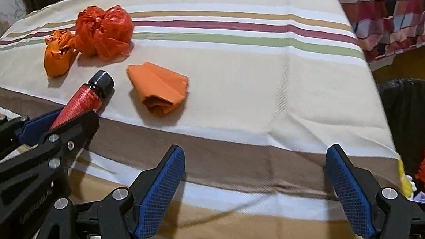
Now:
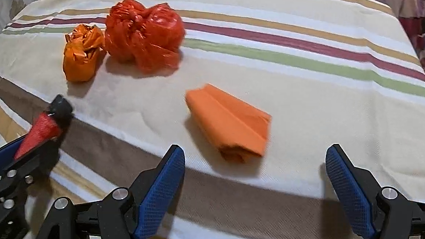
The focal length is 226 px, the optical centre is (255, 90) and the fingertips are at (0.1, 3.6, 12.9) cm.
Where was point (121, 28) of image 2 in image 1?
[85, 28]
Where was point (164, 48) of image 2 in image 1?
[117, 40]
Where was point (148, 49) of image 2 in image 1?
[105, 41]
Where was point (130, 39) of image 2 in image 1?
[92, 36]
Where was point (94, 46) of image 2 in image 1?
[68, 45]
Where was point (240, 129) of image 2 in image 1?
[162, 88]
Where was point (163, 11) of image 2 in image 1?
[115, 11]
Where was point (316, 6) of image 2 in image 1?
out of view
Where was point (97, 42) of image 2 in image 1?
[70, 42]
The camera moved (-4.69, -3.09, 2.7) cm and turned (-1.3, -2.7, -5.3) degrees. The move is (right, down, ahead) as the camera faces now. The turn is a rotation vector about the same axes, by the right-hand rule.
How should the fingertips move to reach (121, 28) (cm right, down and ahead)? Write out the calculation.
In image 1: (85, 28)
Lens distortion: too large to triangulate
Depth ≈ 14.7 cm
Right of the camera ≈ -10.4 cm
Down from the camera ≈ -4.8 cm
From the fingertips = (right, down, depth) - fingertips = (-10.4, -4.8, 14.7) - (0.1, 3.6, 12.9) = (-10.5, -8.4, 1.8) cm
Would closing now pinch that exact spot? no
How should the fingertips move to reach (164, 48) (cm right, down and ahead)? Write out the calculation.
In image 1: (117, 40)
Lens distortion: too large to triangulate
Depth ≈ 15.6 cm
Right of the camera ≈ -6.8 cm
Down from the camera ≈ -3.1 cm
From the fingertips = (right, down, depth) - fingertips = (-6.8, -3.1, 15.6) - (0.1, 3.6, 12.9) = (-6.9, -6.7, 2.7) cm
Would closing now pinch that exact spot? no
